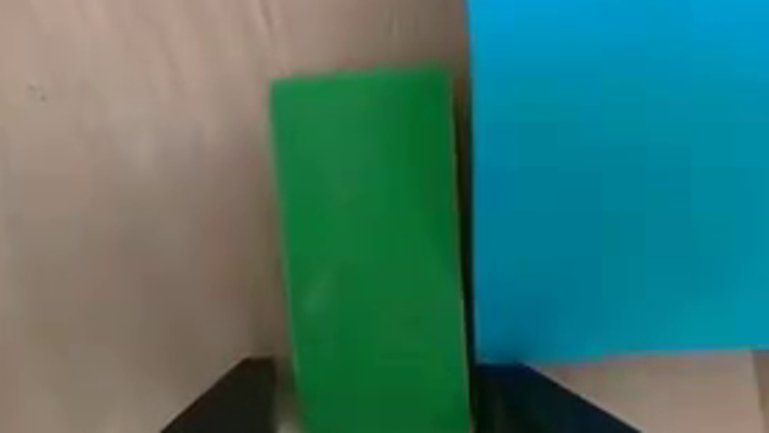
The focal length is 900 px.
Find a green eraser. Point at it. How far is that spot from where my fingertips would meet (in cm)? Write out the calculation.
Where the fingertips would meet: pixel (381, 388), depth ≈ 11.0 cm
Green eraser: pixel (362, 123), depth ≈ 9.5 cm
Ahead = object depth - fingertip depth = 9.5 - 11.0 = -1.5 cm
Right of the fingertips ≈ -0.3 cm
Down from the fingertips ≈ -3.0 cm
Straight-line distance = √(ahead² + right² + down²) = √((-1.5)² + (-0.3)² + (-3.0)²) = 3.4 cm
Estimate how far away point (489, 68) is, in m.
0.095
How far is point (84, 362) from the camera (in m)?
0.107
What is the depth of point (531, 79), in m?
0.095
